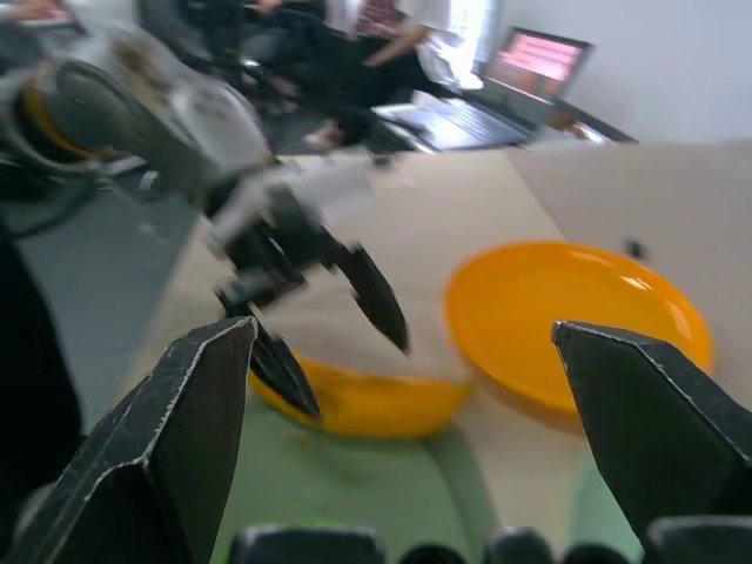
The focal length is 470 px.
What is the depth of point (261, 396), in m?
0.303
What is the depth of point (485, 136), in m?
1.081
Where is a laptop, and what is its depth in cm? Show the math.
Position in the image: (536, 65)
Edge pixels: (432, 147), (581, 42)
Apparent size = sqrt((581 - 432)^2 + (147 - 42)^2) = 182 px
Real size: about 39.3 cm
Depth = focal length * real size / apparent size = 470 * 39.3 / 182 = 101.5 cm
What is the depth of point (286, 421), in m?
0.290
